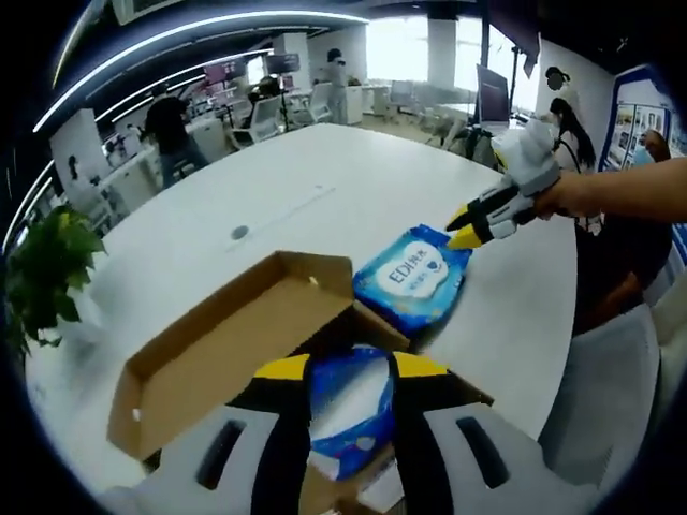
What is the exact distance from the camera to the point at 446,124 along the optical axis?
6.457 feet

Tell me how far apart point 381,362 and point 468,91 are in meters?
4.902

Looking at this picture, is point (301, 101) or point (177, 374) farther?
point (301, 101)

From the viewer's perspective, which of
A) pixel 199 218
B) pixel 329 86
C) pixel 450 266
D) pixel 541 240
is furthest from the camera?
pixel 329 86

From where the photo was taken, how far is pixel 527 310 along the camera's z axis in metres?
0.264

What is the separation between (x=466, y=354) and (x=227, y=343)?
28.2 centimetres

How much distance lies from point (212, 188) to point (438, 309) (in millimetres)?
685

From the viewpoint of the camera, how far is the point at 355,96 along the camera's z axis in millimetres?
3367

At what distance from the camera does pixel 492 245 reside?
365mm

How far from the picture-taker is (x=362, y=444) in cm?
14.1

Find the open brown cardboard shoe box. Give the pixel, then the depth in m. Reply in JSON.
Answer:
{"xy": [231, 354], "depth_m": 0.193}

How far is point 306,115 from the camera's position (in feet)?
8.815

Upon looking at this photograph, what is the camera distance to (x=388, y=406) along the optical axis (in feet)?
0.527

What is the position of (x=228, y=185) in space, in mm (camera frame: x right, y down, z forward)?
(-368, -211, 582)

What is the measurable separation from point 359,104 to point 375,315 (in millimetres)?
4434

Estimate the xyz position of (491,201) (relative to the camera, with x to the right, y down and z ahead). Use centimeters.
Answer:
(18.6, -7.3, 25.7)

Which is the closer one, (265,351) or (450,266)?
(265,351)

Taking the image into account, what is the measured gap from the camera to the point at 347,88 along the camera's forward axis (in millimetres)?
3122
